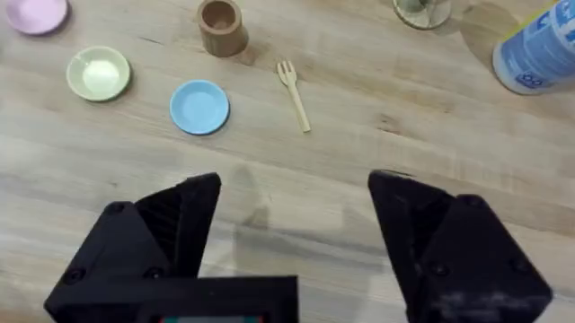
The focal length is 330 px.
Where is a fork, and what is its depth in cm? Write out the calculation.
Location: (286, 71)
Endpoints: (282, 61), (310, 129)
Size in the image = sqrt((310 - 282)^2 + (129 - 61)^2) = 74 px
Physical size: about 11.1 cm
Depth = focal length * physical size / size in the image = 330 * 11.1 / 74 = 49.5 cm
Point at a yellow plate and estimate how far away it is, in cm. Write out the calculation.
Location: (99, 67)
Endpoints: (66, 74), (129, 74)
Size in the image = 129 - 66 = 63 px
Physical size: about 8.0 cm
Depth = focal length * physical size / size in the image = 330 * 8.0 / 63 = 41.9 cm
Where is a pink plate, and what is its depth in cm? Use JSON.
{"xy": [37, 16], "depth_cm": 45.3}
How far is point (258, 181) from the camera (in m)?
0.450
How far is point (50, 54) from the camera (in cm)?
45.0
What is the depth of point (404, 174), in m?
0.480
